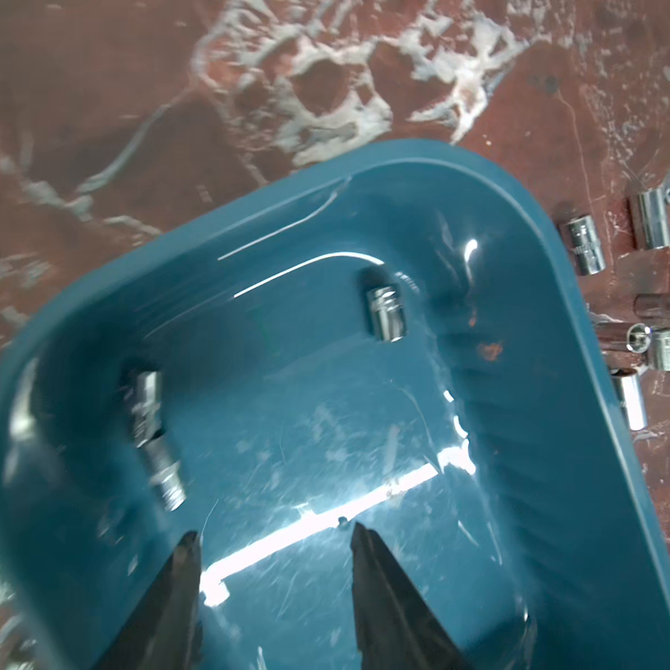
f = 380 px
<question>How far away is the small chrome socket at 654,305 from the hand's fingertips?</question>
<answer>21.5 centimeters.</answer>
